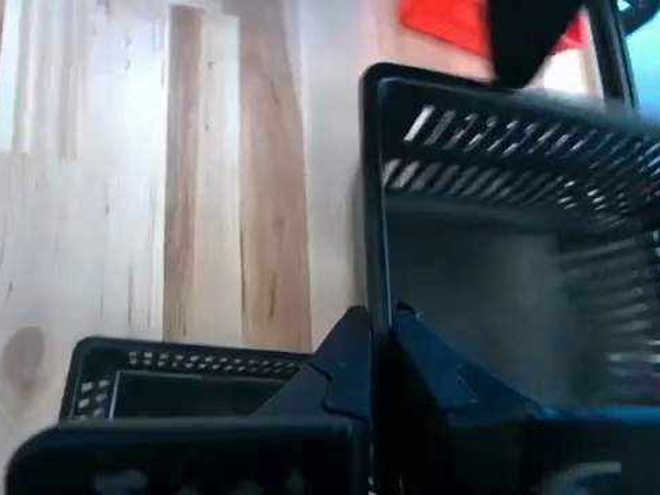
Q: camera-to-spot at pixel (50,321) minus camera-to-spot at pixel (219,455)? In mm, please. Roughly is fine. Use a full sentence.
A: The distance from the camera to the spot at pixel (50,321) exceeds that to the spot at pixel (219,455) by 192 millimetres.
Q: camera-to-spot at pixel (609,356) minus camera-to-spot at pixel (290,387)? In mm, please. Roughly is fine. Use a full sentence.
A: The distance from the camera to the spot at pixel (609,356) exceeds that to the spot at pixel (290,387) by 128 millimetres.
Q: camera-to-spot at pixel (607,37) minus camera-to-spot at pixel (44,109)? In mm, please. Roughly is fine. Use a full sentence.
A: The distance from the camera to the spot at pixel (607,37) exceeds that to the spot at pixel (44,109) by 190 millimetres.
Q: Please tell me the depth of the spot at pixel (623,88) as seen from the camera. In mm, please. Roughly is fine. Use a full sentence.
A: The spot at pixel (623,88) has a depth from the camera of 429 millimetres.
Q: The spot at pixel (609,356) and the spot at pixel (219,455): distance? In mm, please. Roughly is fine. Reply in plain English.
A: Straight-line distance, the spot at pixel (609,356) to the spot at pixel (219,455): 210 millimetres.
